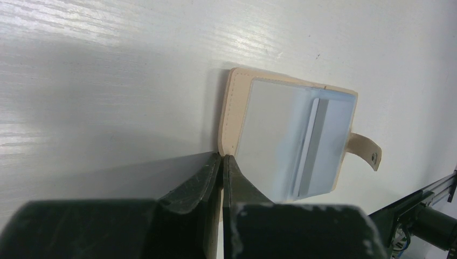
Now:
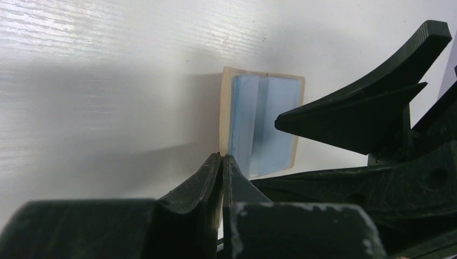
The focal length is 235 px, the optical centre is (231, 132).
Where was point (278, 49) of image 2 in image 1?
[330, 67]
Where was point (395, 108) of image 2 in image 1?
moved
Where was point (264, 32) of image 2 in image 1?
[319, 48]
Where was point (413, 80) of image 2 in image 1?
moved
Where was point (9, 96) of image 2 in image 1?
[41, 124]
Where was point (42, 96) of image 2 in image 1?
[77, 124]
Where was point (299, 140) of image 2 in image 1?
[340, 165]
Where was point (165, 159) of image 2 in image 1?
hidden
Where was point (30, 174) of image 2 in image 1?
hidden
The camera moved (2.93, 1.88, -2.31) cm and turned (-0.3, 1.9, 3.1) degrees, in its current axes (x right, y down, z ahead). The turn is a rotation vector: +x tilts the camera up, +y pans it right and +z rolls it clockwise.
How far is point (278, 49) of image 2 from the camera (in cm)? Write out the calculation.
In image 1: (330, 67)
Lens distortion: small
Without the rotation = (330, 67) rotated by (0.3, -1.9, -3.1) degrees = (317, 62)
Parallax in x = 317 - 278 = 39 px
Pixels from centre = 317 - 231 = 86 px
Depth = (focal length × move right - pixels from centre × move ahead) / parallax = (235 × 2.93 - 86 × (-2.31)) / 39 = (688.55 - (-198.66)) / 39 = 887.21 / 39 = 22.7 cm
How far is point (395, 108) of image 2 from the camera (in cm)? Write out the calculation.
In image 1: it moved, so can't triangulate
Estimated depth ≈ 15.5 cm
